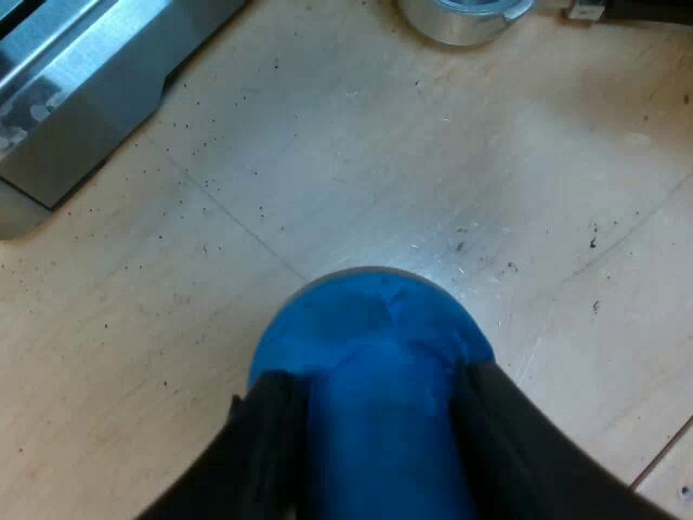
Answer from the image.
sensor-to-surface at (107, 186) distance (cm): 27
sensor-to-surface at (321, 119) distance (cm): 28
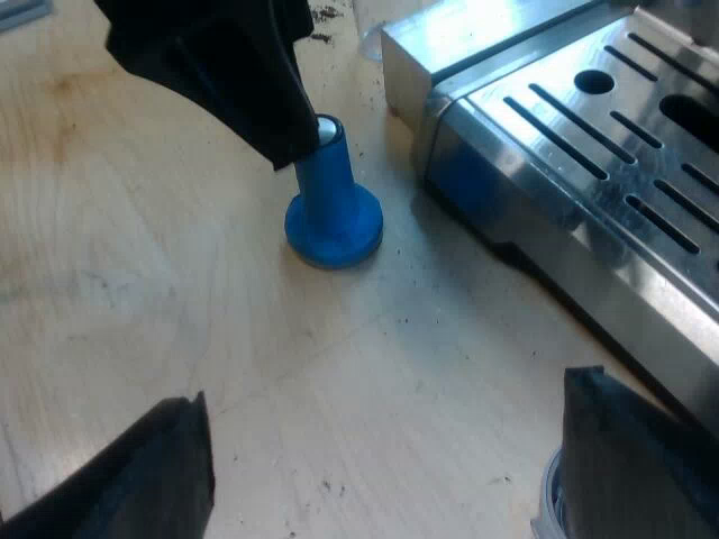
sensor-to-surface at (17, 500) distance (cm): 28
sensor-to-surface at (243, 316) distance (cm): 33
